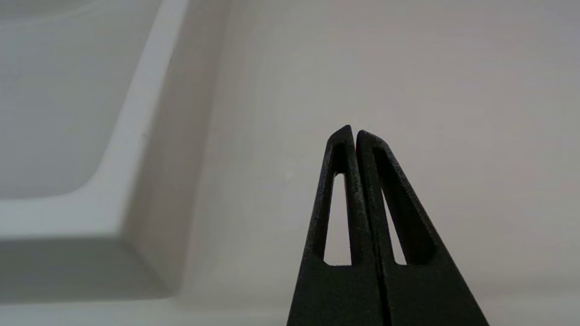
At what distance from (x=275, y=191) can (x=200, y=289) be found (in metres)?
0.066

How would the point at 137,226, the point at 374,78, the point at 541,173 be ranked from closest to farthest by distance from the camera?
the point at 137,226
the point at 541,173
the point at 374,78

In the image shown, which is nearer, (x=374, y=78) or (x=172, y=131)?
(x=172, y=131)

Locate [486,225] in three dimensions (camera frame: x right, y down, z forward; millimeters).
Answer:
(108, 34, 205)

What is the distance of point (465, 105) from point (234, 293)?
0.618ft

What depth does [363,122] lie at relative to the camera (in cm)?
25.6

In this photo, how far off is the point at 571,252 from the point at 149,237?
0.207m

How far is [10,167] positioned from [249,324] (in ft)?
0.651

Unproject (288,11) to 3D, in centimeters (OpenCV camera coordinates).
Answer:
(0.0, -13.0, 33.6)

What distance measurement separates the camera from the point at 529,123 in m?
0.241

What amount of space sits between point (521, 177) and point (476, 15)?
16.1cm

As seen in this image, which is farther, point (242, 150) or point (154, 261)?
point (242, 150)

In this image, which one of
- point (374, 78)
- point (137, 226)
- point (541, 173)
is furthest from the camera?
point (374, 78)

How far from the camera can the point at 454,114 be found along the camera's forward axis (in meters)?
0.252

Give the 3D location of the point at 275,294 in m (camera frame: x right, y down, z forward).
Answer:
(-0.007, 0.065, 0.198)

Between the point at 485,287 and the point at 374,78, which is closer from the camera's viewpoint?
the point at 485,287

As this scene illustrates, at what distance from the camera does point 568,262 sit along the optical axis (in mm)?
188

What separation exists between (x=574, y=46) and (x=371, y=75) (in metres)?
0.161

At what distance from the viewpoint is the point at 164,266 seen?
0.618ft

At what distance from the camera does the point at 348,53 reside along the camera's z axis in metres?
0.297

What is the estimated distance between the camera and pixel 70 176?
10.42 inches

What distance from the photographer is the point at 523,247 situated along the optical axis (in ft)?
0.640

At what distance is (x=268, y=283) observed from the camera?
20.1 cm
